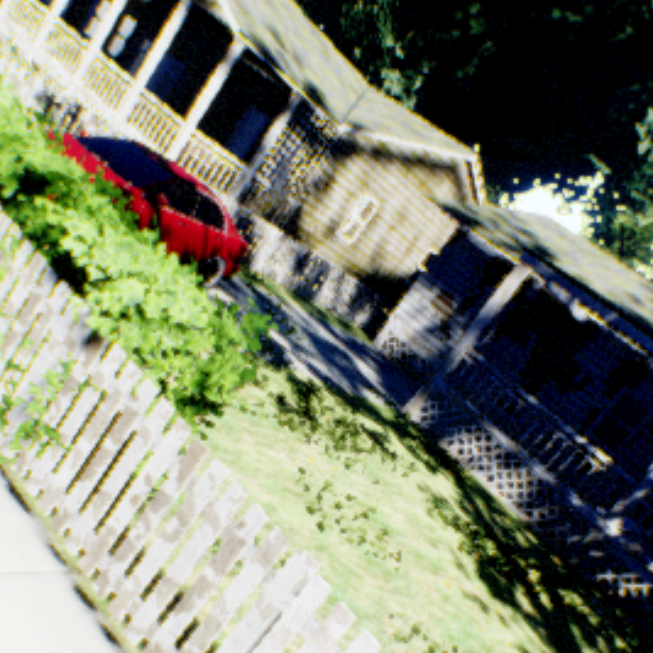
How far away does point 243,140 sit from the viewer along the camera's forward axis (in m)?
41.0

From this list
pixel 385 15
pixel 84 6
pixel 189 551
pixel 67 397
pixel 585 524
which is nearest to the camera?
pixel 189 551

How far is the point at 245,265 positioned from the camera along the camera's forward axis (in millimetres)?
22252

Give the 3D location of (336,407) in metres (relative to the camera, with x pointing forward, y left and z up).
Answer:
(14.00, -0.18, -1.52)

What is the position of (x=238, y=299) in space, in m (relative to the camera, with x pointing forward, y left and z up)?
(16.97, 1.86, 0.44)

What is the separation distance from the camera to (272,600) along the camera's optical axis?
3933 millimetres

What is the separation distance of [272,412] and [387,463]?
2627 millimetres

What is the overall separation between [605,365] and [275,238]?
945 cm

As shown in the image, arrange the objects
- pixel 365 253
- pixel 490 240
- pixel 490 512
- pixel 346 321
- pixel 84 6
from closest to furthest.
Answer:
pixel 490 512
pixel 490 240
pixel 346 321
pixel 365 253
pixel 84 6

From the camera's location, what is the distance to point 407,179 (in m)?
27.2

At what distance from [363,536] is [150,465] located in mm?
4581

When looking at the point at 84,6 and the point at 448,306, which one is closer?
the point at 448,306

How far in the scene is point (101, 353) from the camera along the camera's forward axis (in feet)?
16.9

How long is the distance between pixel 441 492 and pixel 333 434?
2659 mm

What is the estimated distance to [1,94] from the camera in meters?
6.84

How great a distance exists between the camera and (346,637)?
636 cm

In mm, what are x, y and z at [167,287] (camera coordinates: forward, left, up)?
(5194, 1025, 211)

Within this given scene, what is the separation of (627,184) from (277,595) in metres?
57.9

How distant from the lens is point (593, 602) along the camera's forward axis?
44.2 ft

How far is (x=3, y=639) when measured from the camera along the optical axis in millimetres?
3799

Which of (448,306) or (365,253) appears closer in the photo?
(448,306)

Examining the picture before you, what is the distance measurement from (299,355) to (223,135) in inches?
527
